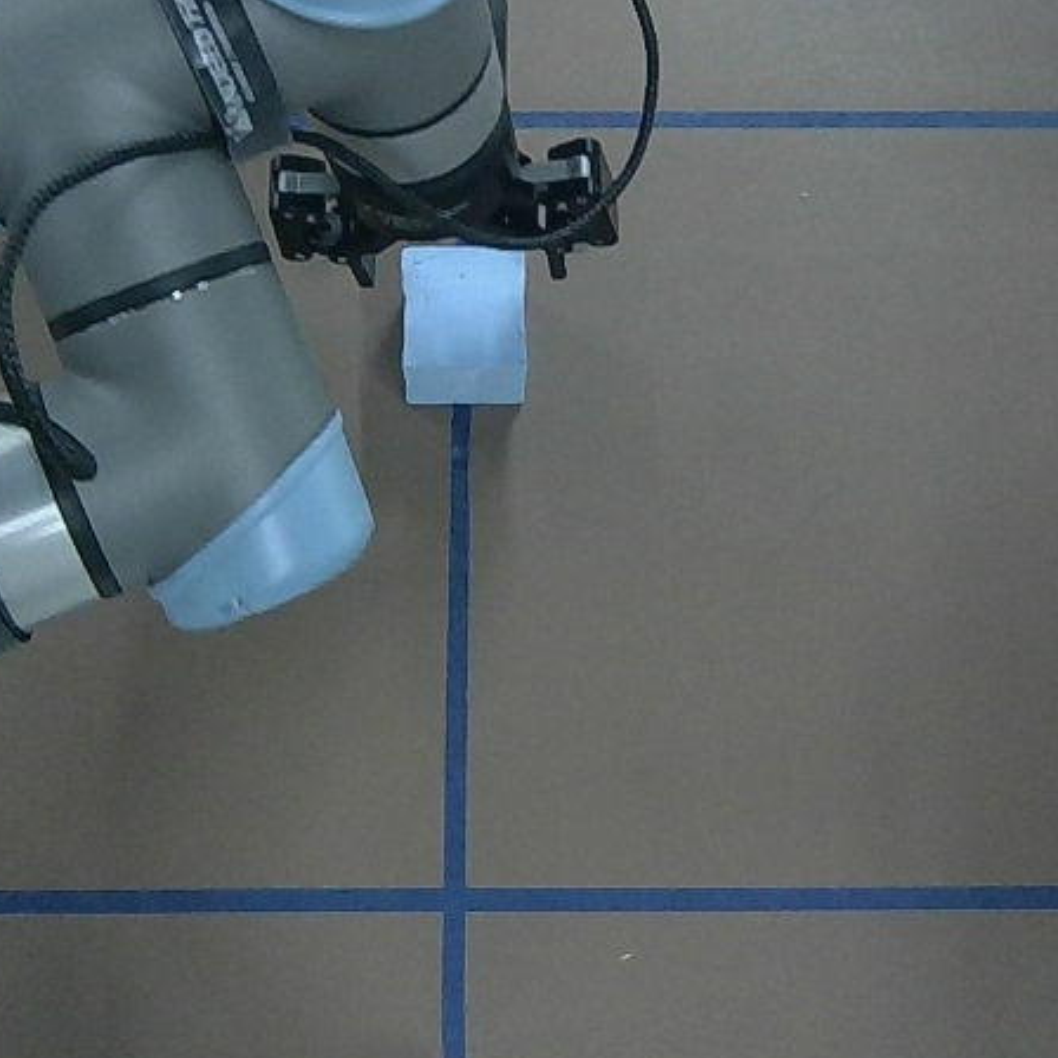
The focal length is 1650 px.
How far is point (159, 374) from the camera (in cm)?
50.8
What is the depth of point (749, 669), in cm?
79.8
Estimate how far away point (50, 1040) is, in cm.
73.6
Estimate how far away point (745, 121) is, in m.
0.90
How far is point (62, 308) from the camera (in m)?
0.52
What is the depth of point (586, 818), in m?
0.77
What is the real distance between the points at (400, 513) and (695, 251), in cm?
20.9
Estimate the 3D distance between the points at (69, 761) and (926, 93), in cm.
56.3
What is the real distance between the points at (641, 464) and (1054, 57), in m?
0.33
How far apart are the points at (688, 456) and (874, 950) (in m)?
0.24
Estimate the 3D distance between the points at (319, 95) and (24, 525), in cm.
16.3
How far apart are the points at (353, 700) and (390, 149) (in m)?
0.31
